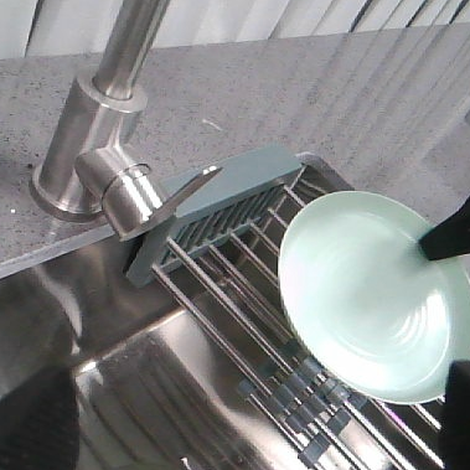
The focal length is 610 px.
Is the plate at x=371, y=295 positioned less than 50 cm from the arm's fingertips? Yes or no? Yes.
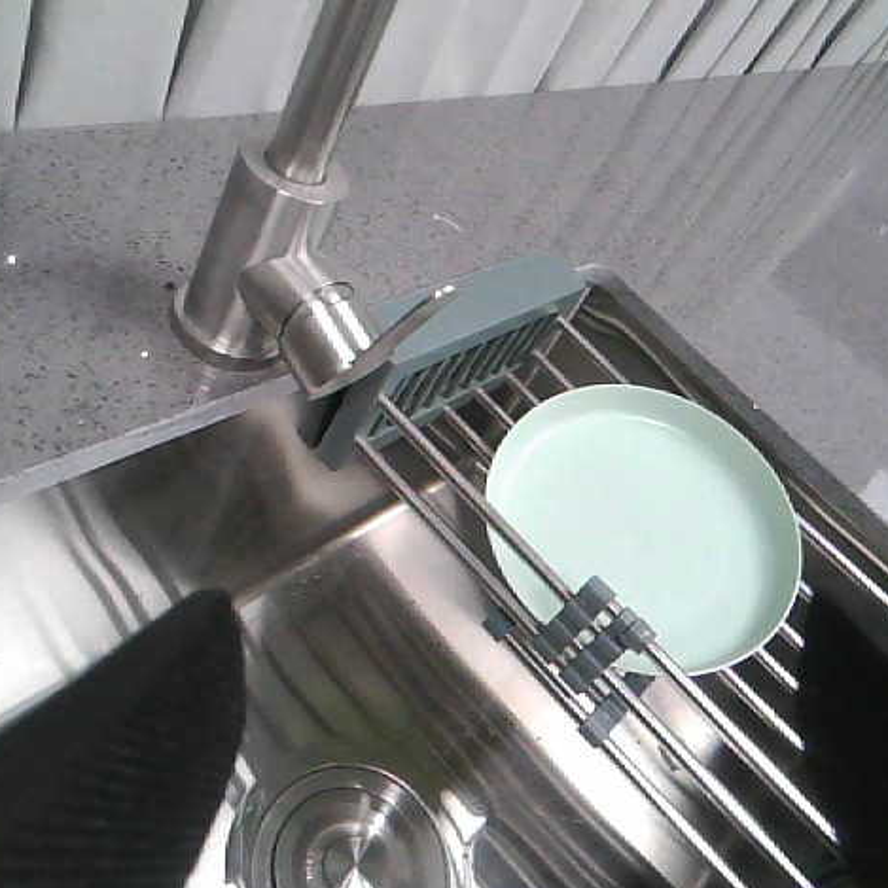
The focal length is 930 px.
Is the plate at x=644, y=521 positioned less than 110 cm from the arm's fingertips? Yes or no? Yes.
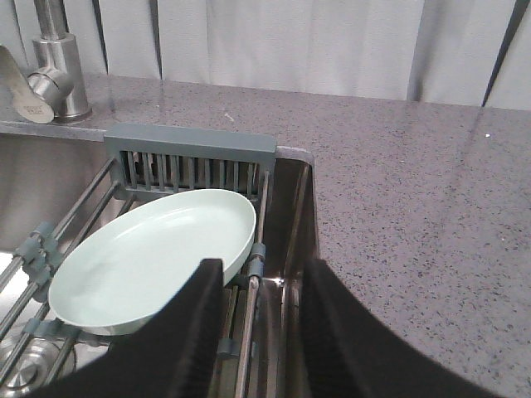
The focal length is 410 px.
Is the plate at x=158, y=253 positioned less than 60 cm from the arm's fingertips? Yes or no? Yes.
